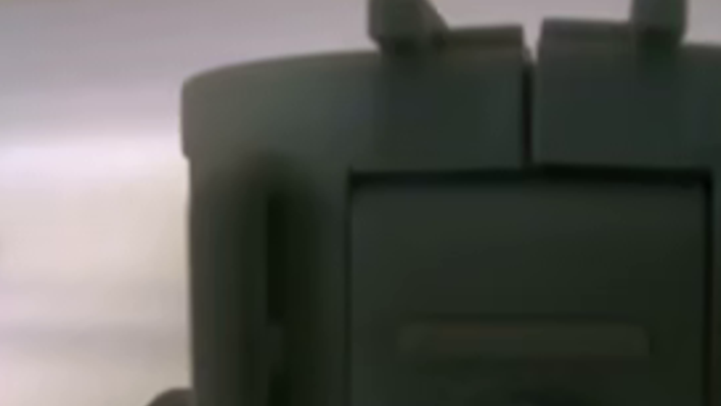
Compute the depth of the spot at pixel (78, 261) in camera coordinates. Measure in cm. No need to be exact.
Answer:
21
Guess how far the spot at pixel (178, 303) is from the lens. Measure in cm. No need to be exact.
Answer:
20
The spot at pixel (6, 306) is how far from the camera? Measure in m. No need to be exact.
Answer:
0.21
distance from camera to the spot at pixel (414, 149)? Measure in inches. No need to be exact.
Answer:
2
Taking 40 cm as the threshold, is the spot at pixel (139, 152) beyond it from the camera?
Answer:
no
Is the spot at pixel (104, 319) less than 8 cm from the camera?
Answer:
no
